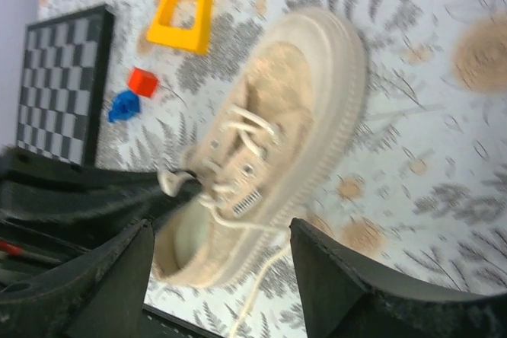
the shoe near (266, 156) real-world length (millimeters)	229
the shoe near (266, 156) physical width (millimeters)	97
